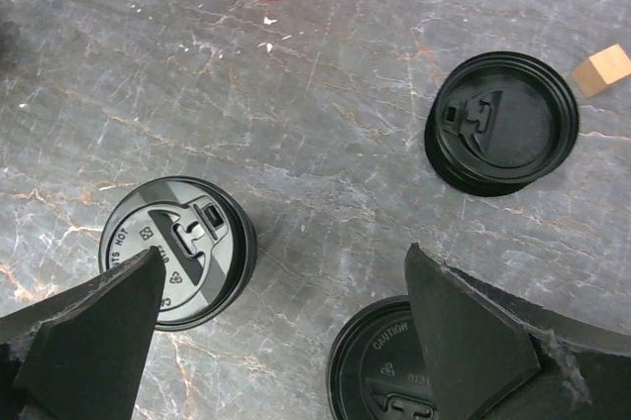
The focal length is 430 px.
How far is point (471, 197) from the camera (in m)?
0.33
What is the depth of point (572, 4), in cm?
35.5
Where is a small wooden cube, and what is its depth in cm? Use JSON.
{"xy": [609, 66], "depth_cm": 31.8}
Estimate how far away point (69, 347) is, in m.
0.09
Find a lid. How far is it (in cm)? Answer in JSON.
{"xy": [177, 215], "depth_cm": 23.4}
